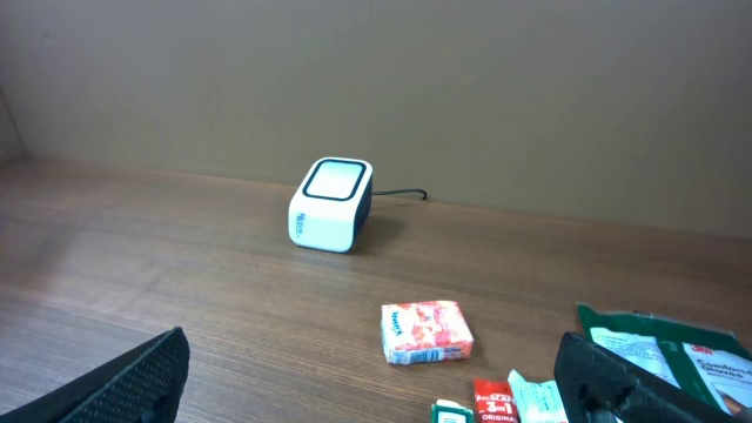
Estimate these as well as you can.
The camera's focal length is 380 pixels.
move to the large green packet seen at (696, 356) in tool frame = right by 0.274 m; down by 0.175 m; forward by 0.171 m
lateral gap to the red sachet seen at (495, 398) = right by 0.093 m
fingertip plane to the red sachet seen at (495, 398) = 0.133 m
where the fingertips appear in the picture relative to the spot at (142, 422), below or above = above
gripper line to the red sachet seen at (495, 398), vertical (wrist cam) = down by 0.180 m
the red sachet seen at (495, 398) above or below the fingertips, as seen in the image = below
